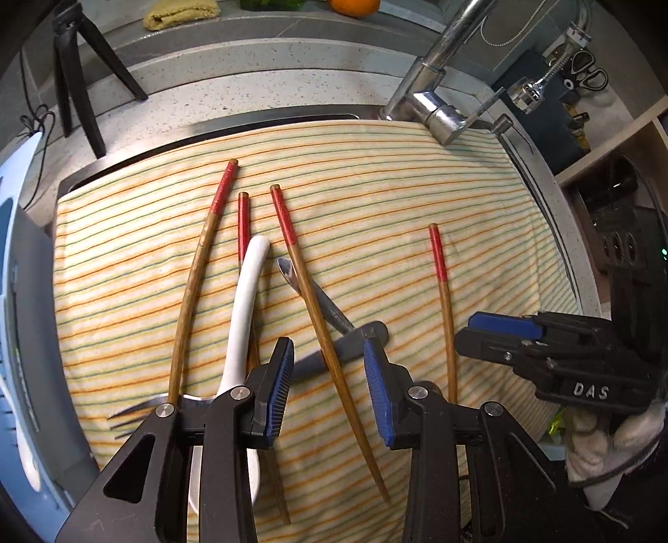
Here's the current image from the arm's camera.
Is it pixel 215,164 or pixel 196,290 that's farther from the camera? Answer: pixel 215,164
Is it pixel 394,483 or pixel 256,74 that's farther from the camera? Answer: pixel 256,74
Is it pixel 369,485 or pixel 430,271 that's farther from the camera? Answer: pixel 430,271
